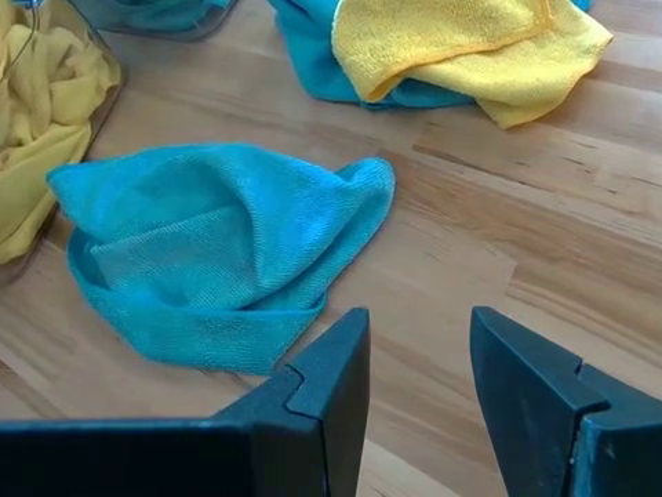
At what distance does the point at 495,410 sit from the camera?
8.5cm

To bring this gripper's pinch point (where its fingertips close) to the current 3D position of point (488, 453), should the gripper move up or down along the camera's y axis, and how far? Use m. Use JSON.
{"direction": "down", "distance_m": 0.086}

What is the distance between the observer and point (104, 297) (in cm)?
32.1

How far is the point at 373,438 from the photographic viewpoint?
0.24 m

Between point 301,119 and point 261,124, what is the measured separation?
0.113 ft

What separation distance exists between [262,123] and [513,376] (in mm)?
325

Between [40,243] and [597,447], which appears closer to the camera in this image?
[597,447]

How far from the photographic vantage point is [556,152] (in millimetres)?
268

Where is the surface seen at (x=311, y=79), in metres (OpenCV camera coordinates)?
(-0.014, -0.130, 0.348)

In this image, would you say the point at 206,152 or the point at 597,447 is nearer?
the point at 597,447

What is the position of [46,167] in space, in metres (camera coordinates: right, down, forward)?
(-0.234, -0.067, 0.398)

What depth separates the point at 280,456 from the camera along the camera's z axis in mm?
42

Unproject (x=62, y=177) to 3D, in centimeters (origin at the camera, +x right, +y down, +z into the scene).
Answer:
(-20.0, -5.3, 35.9)

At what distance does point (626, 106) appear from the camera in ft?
0.86

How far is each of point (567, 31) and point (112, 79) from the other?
39.3 centimetres

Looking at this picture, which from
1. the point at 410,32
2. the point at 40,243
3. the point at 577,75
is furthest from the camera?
the point at 40,243

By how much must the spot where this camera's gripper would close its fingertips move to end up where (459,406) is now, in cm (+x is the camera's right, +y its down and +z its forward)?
(4.6, 6.6, 12.5)

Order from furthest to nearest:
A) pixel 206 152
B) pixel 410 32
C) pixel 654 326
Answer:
1. pixel 206 152
2. pixel 410 32
3. pixel 654 326

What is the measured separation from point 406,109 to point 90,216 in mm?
240

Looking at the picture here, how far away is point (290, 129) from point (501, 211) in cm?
17.5

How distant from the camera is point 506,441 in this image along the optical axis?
0.08m

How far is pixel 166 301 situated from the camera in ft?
1.02

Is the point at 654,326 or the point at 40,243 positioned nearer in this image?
the point at 654,326

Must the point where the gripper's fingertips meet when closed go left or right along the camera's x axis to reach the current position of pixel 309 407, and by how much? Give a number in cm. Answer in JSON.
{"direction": "left", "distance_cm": 2.6}

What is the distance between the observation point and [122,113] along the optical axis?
1.414 ft

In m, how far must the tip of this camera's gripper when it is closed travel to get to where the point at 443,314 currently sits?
0.15

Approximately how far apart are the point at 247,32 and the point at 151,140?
0.13 metres
